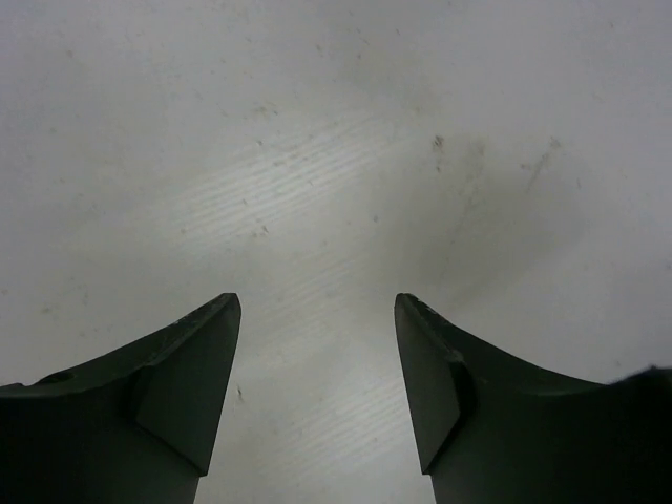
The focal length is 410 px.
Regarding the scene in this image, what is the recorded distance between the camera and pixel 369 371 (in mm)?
242

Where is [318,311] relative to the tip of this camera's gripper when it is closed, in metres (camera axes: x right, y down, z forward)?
(-0.001, 0.014, 0.088)

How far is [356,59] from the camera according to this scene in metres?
0.26

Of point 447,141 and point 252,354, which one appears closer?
point 252,354

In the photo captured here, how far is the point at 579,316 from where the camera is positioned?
289 millimetres

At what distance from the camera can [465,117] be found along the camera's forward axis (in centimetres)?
27.9

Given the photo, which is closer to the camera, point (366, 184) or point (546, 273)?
point (366, 184)

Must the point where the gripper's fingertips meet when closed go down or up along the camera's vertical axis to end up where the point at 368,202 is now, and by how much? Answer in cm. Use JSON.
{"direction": "up", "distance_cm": 5.1}

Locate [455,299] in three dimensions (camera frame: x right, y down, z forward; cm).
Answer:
(8.2, 2.7, 26.3)

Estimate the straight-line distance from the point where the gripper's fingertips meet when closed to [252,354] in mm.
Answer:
91

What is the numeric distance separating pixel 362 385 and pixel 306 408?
0.117 ft

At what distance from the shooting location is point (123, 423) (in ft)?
0.23

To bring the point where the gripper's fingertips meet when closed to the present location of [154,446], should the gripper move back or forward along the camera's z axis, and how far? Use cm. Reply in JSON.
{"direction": "back", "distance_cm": 6.8}

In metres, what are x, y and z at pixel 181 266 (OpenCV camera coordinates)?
(-0.079, 0.004, 0.219)

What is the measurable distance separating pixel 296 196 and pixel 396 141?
77 millimetres

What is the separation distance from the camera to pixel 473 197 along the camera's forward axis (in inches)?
10.80

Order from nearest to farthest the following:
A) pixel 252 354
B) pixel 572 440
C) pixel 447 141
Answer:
pixel 572 440 → pixel 252 354 → pixel 447 141

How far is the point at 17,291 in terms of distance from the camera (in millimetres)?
197

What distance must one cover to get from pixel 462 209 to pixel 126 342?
0.22 m

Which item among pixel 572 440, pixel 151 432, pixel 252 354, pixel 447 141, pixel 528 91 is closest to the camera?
pixel 572 440

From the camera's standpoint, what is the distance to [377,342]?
0.805ft

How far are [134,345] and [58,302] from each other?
0.14 metres

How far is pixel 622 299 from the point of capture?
30.2 centimetres

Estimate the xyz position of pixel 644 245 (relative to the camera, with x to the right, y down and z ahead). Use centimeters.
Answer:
(24.5, -1.0, 31.3)

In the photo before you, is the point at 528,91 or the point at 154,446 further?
the point at 528,91

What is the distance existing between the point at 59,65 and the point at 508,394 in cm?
25.7
